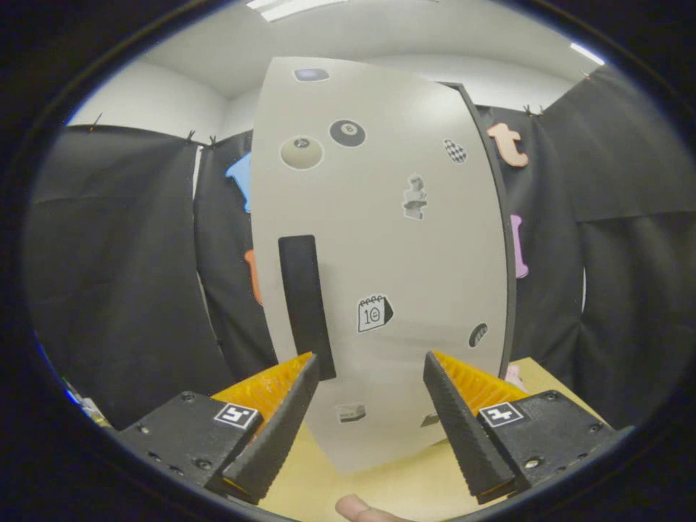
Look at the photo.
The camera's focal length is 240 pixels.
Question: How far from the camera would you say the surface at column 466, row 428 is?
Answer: Maybe 6.5 centimeters.

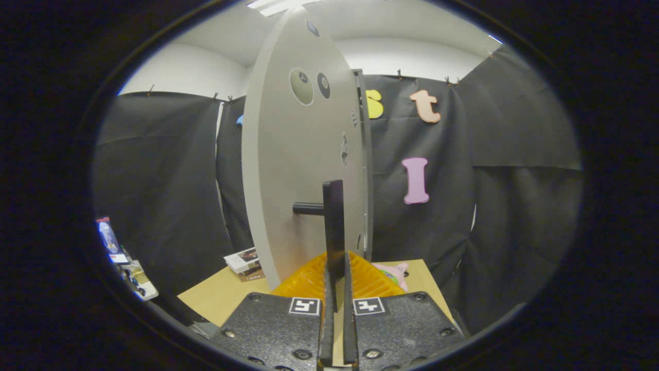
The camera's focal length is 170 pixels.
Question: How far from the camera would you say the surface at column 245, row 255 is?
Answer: Maybe 27.3 centimeters.

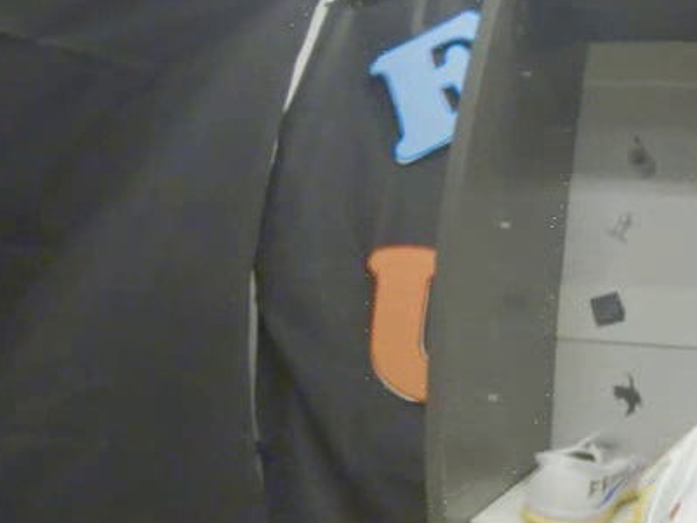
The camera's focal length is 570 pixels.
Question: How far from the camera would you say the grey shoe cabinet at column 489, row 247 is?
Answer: Maybe 44.9 centimeters.

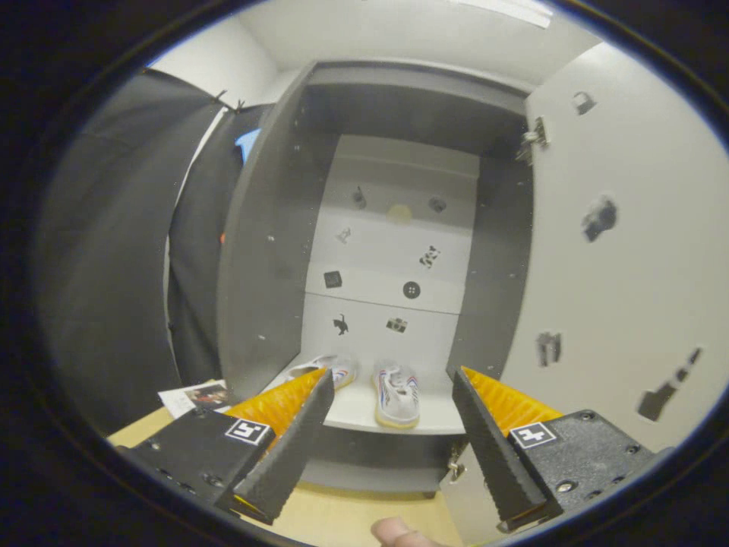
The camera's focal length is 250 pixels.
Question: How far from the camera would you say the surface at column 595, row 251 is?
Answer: Maybe 13.7 centimeters.

